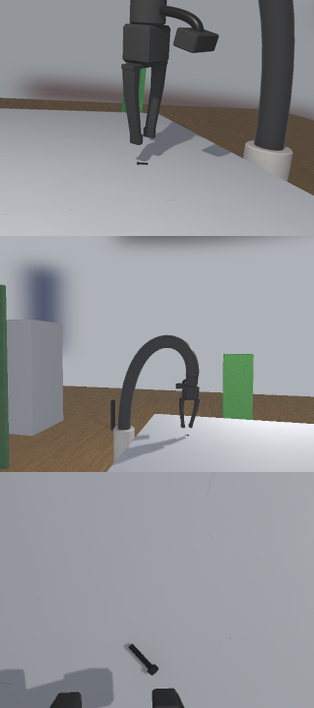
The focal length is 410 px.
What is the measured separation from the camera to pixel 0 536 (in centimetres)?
18.7

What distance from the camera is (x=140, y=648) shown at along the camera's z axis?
0.638 ft

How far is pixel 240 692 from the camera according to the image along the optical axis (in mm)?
196

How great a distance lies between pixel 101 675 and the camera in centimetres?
19.9

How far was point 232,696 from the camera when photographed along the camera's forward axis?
197mm

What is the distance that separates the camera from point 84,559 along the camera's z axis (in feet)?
0.61
